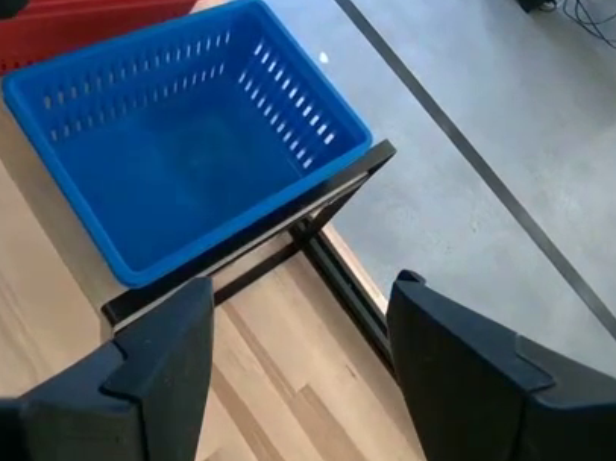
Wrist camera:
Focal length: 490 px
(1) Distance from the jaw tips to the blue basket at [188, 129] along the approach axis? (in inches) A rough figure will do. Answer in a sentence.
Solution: The fingertips would draw even with the blue basket at [188, 129] after a forward move of 9 inches.
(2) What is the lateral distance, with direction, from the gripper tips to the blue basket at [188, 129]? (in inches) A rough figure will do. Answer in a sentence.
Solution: The sideways correction needed to align the end effector with the blue basket at [188, 129] is 2 inches left.
